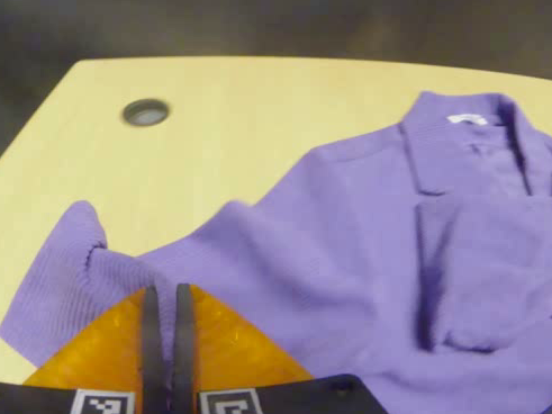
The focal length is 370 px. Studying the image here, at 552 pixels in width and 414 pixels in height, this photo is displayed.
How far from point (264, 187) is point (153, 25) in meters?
0.345

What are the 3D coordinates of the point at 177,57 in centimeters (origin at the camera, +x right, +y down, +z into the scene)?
(-13.3, -23.9, 45.3)

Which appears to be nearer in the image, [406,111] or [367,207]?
[367,207]

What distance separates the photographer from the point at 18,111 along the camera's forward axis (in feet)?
1.831

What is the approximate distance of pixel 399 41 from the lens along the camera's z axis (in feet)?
1.479

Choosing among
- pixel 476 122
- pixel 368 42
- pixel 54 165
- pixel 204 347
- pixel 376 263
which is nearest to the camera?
pixel 204 347

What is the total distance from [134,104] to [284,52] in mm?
235

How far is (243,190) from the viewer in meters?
0.295

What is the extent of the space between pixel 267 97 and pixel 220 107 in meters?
0.058

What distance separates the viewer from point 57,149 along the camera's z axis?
1.010 feet

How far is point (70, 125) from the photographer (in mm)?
335

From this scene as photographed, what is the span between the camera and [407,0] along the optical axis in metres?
0.398

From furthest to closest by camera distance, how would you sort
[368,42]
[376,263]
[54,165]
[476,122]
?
[368,42] > [476,122] > [54,165] > [376,263]

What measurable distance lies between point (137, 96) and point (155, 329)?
14.21 inches

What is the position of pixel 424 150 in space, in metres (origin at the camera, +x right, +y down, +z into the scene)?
(0.148, -0.054, 0.330)

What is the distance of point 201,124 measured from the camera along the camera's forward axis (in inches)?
13.92

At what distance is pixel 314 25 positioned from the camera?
0.434 meters

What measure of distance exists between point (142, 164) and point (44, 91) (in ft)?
1.368

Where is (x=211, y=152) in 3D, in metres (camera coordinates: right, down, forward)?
(-0.059, -0.057, 0.326)

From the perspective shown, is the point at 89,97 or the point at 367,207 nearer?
the point at 367,207

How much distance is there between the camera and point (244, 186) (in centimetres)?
30.0

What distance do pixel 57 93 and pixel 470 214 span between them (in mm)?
486

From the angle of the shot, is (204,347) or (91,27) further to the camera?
(91,27)
